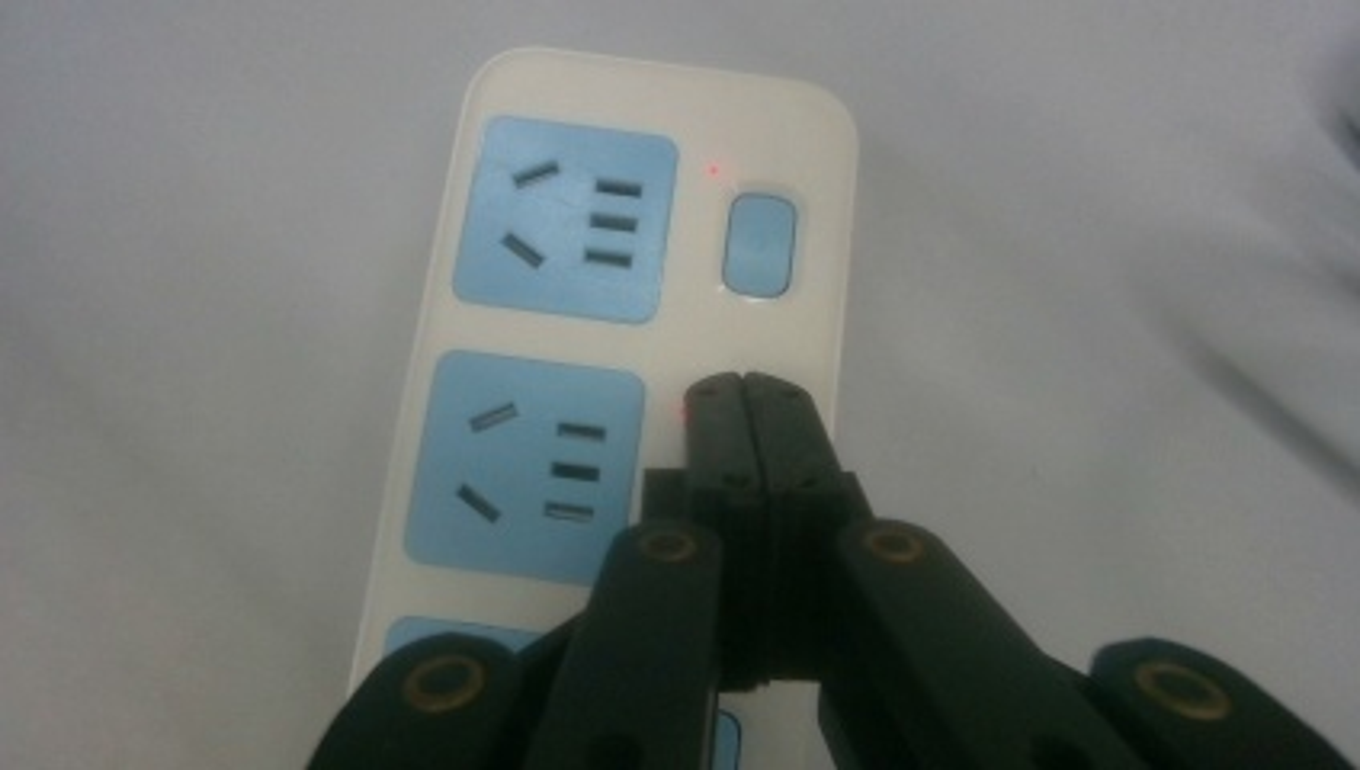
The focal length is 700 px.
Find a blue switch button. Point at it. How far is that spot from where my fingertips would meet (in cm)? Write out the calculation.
Where the fingertips would meet: pixel (734, 425), depth ≈ 11.2 cm
Blue switch button: pixel (761, 245), depth ≈ 12.0 cm
Ahead = object depth − fingertip depth = 12.0 − 11.2 = 0.8 cm
Right of the fingertips ≈ 0.5 cm
Down from the fingertips ≈ -3.1 cm
Total distance = √(ahead² + right² + down²) = √(0.8² + 0.5² + (-3.1)²) = 3.2 cm
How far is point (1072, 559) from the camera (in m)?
0.140
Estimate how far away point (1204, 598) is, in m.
0.140
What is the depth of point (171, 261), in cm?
14.7
